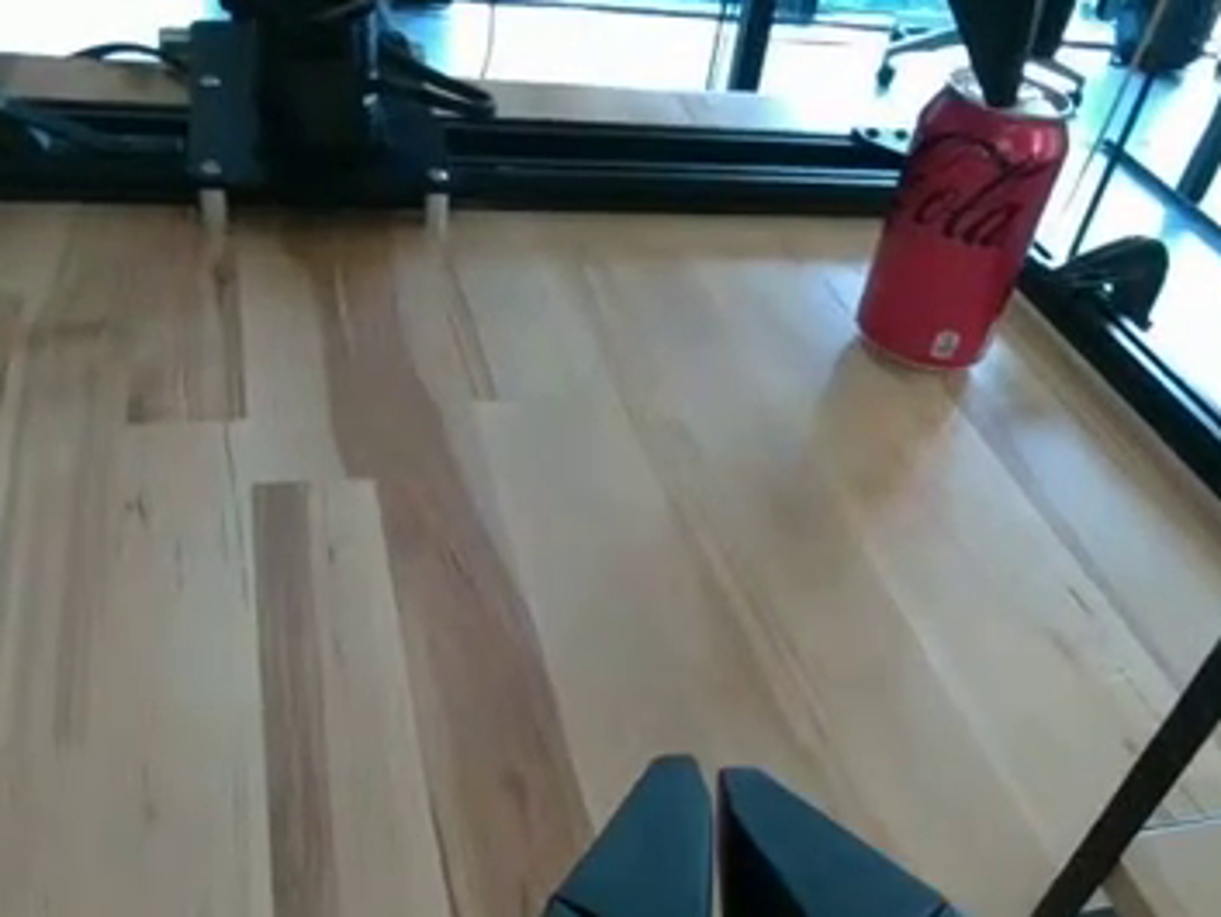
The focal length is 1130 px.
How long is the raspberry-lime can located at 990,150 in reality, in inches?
4.5in
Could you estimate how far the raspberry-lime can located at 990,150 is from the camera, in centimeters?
46.1cm
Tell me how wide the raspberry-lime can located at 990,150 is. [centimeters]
6.2cm
